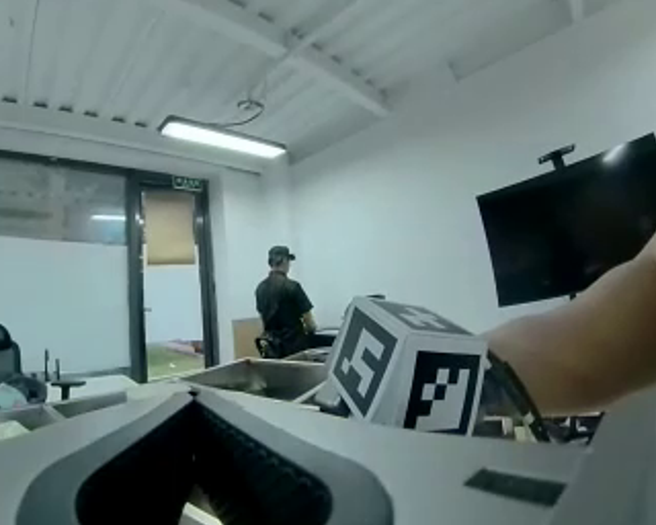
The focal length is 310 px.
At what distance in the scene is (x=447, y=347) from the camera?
17.2 centimetres

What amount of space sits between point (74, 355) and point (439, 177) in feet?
11.754

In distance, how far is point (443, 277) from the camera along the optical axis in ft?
9.190

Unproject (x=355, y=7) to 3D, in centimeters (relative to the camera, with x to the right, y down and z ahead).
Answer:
(30.7, -159.3, 171.6)

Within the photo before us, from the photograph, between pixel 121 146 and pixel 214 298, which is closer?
pixel 121 146

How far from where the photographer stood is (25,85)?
137.2cm

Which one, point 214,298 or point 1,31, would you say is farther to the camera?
point 214,298

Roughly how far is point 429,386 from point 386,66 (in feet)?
9.981

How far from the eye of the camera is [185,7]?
4.200 feet

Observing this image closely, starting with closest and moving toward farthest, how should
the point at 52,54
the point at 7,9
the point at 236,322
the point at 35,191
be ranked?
the point at 7,9, the point at 52,54, the point at 35,191, the point at 236,322

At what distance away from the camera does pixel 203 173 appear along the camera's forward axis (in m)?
3.359

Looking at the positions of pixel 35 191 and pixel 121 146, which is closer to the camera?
pixel 35 191

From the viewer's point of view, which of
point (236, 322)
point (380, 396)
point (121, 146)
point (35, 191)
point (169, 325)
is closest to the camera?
point (380, 396)

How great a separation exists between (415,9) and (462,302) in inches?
88.39

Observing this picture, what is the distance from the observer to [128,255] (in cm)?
254.6

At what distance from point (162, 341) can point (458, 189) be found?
306.3 centimetres

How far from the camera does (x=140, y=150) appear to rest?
8.492 feet

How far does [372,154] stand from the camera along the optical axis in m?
3.178

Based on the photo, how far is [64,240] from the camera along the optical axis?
80.65 inches

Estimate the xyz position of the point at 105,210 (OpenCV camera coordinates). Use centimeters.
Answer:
(-208.8, -50.3, 240.3)

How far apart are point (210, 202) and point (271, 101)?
1.435m

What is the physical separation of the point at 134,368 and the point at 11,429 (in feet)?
9.292

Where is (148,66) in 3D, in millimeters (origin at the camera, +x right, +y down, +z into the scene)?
(-1224, -1502, 1775)
